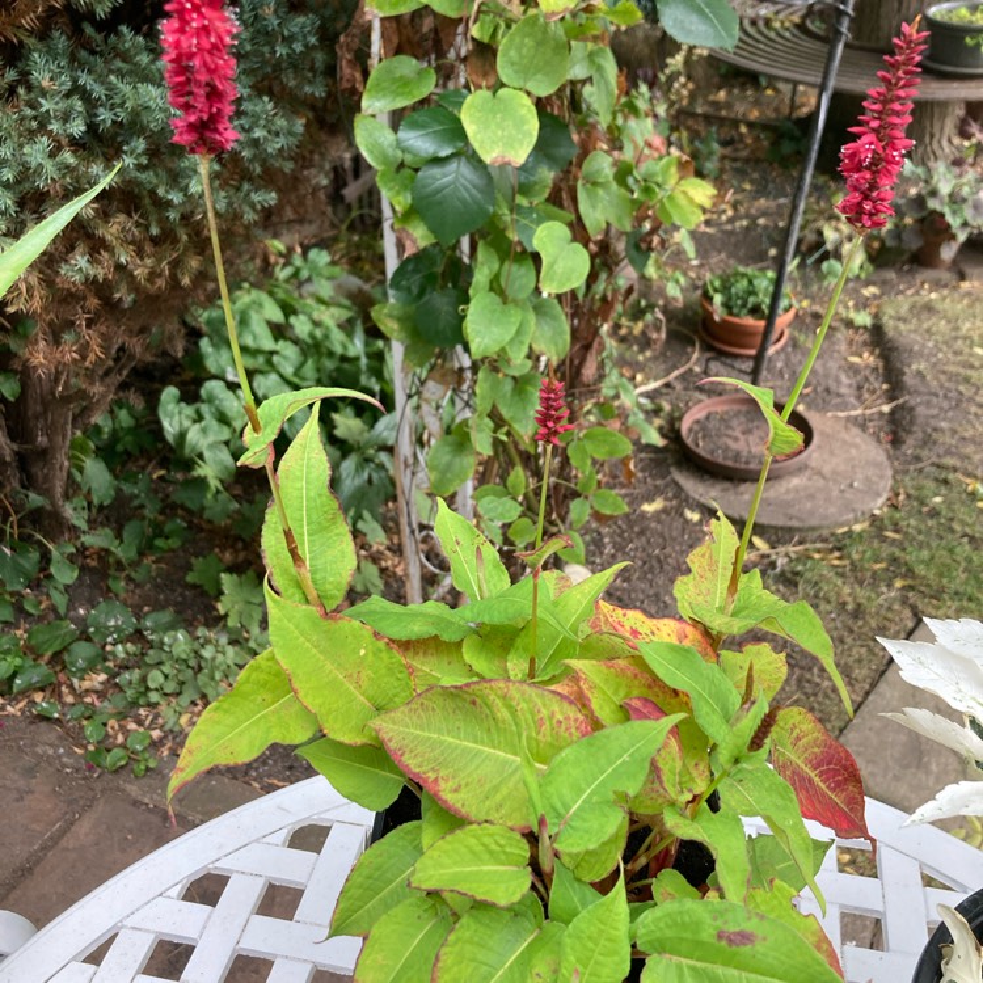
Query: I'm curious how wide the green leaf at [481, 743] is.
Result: around 3.3 inches
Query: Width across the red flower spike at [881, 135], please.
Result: around 1.4 inches
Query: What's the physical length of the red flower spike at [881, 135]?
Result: around 4.9 inches
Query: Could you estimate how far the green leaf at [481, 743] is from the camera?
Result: around 37.2 inches
